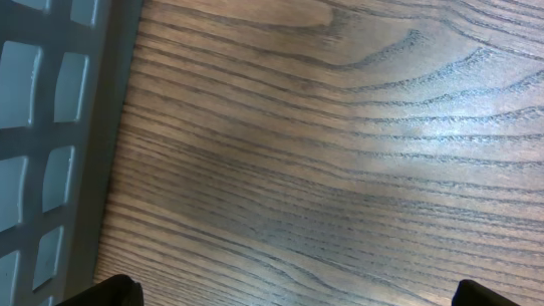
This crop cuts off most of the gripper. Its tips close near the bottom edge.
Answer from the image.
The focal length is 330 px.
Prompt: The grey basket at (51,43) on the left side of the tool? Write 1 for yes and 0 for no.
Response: 1

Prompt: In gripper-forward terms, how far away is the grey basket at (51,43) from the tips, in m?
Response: 0.042 m

